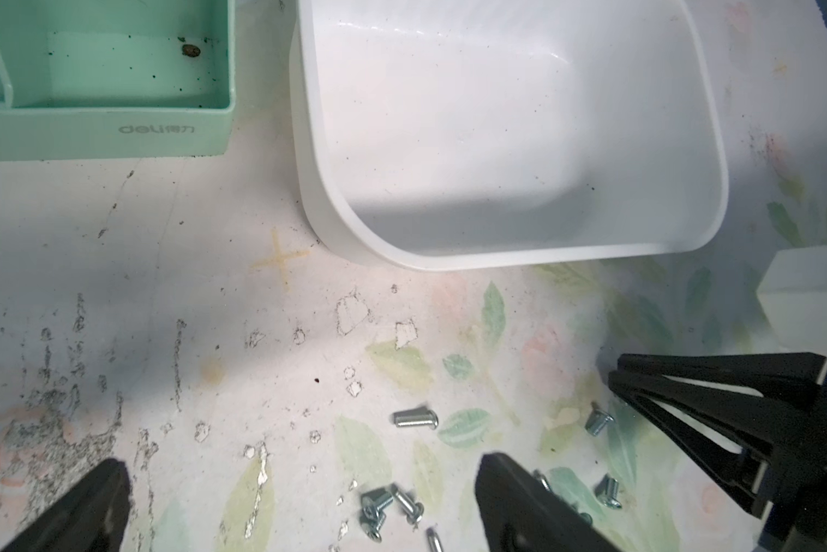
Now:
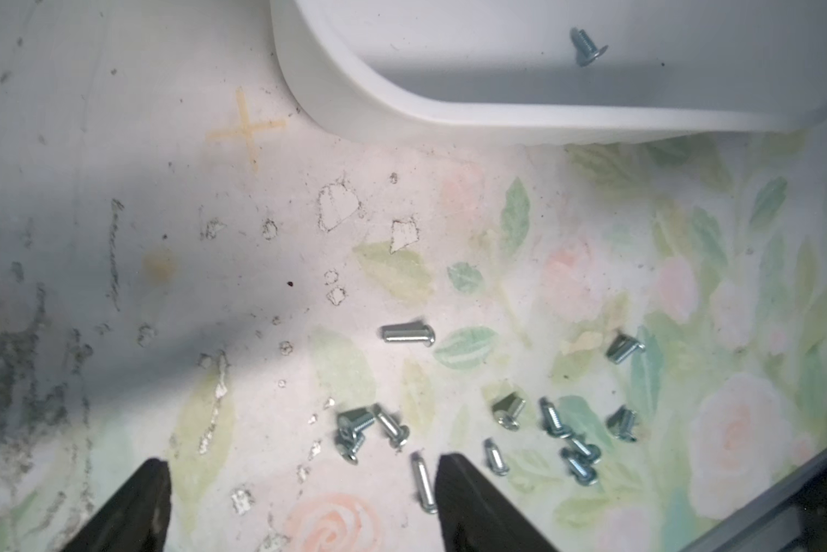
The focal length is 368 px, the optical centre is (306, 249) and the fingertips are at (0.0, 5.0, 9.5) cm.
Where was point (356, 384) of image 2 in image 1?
[375, 466]
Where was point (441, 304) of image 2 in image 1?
[440, 390]
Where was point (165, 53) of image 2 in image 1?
[219, 206]
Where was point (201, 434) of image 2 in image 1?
[246, 520]
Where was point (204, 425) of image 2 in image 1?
[248, 510]
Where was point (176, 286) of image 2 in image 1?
[226, 388]
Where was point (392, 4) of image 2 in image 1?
[384, 162]
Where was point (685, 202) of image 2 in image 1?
[630, 292]
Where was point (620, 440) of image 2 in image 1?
[609, 507]
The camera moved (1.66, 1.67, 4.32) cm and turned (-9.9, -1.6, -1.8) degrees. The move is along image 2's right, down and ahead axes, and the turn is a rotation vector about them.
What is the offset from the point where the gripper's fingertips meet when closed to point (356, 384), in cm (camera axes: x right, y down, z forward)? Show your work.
Match in image 1: (375, 466)
Lens distortion: small
Corrected for the turn = (375, 466) rotated by (9.9, 1.6, 1.8) degrees = (374, 390)
Disparity in x = 374 - 356 = 18 px
Pixels from centre = 374 - 306 = 68 px
Depth = (focal length · move right - pixels from centre · move ahead) / disparity = (368 · 1.66 - 68 · 4.32) / 18 = (610.88 - 293.76) / 18 = 317.12 / 18 = 17.6 cm
Right of the camera ≈ 2.4 cm
Down from the camera ≈ 6.0 cm
From the fingertips = (right, down, depth) - fingertips = (2.4, 6.0, 17.6) - (0.0, 5.0, 9.5) = (2.4, 1.0, 8.1) cm
Between the fingers? no
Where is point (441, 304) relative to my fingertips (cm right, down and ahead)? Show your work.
Match in image 1: (440, 390)
Lens distortion: small, but non-square pixels can throw off triangulation
Depth ≈ 18.0 cm
Right of the camera ≈ 6.6 cm
Down from the camera ≈ 2.5 cm
From the fingertips = (right, down, depth) - fingertips = (6.6, 2.5, 18.0) - (0.0, 5.0, 9.5) = (6.6, -2.5, 8.5) cm
Between the fingers? no
